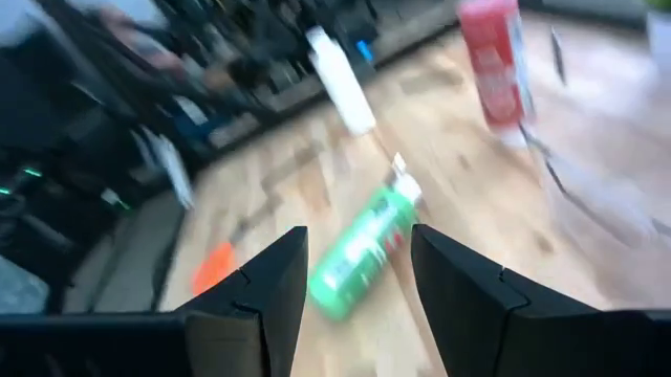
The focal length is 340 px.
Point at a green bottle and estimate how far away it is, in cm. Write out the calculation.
Location: (350, 266)
Endpoints: (350, 226), (388, 254)
Size in pixels = sqrt((388 - 350)^2 + (254 - 226)^2) = 47 px
Actual size ≈ 4.6 cm
Depth = focal length * actual size / size in pixels = 340 * 4.6 / 47 = 33.3 cm
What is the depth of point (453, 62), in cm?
60.7
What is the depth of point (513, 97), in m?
0.339
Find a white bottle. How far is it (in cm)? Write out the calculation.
Location: (329, 61)
Endpoints: (313, 29), (365, 132)
Size in pixels = sqrt((365 - 313)^2 + (132 - 29)^2) = 115 px
Actual size ≈ 18.0 cm
Depth = focal length * actual size / size in pixels = 340 * 18.0 / 115 = 53.2 cm
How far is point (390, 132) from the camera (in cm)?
52.9
